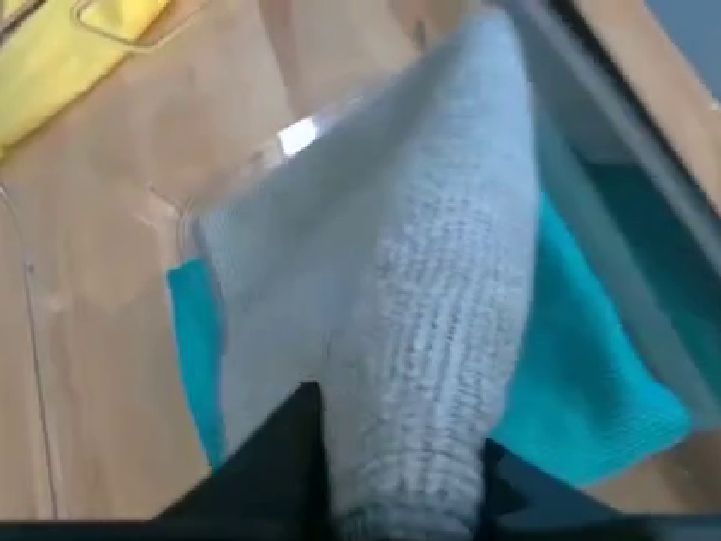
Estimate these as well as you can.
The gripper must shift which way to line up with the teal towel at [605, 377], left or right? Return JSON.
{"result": "right"}
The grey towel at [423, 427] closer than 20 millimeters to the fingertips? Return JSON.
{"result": false}
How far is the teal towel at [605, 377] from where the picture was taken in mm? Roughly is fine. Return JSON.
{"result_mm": 159}
